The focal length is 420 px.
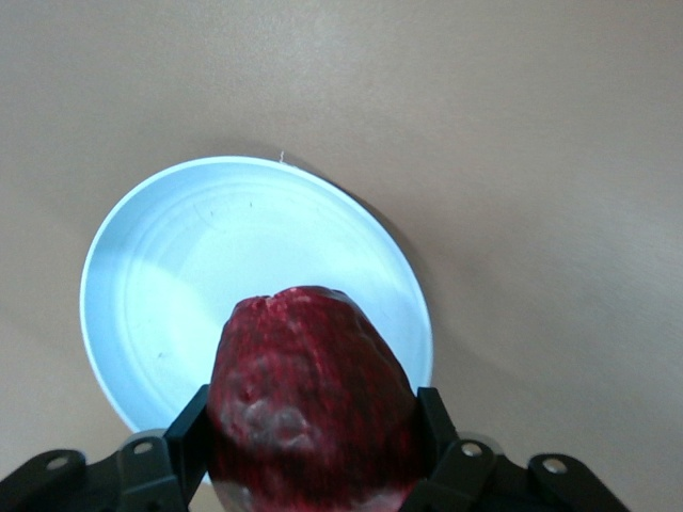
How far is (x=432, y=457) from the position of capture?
125 millimetres

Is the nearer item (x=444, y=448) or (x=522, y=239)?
(x=444, y=448)

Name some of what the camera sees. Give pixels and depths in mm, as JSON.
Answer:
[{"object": "apple", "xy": [310, 400], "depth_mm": 126}, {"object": "blue plate", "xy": [160, 267], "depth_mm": 241}]

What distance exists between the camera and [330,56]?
203 millimetres

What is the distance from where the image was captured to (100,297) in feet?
0.784

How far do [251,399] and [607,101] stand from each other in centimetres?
19.9

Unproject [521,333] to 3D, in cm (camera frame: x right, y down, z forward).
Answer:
(9.6, 4.0, 22.4)

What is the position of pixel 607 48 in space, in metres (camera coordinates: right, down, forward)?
(0.118, -0.095, 0.184)

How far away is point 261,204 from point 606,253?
178 mm

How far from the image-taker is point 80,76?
0.226m

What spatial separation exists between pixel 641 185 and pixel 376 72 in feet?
0.454

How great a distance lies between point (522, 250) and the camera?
21.2 centimetres

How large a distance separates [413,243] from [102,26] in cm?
20.1

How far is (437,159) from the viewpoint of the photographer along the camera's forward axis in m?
0.207

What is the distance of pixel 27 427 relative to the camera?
0.994ft

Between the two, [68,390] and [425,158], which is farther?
[68,390]

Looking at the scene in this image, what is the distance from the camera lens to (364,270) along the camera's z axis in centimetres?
21.6

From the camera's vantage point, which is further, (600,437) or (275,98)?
(600,437)
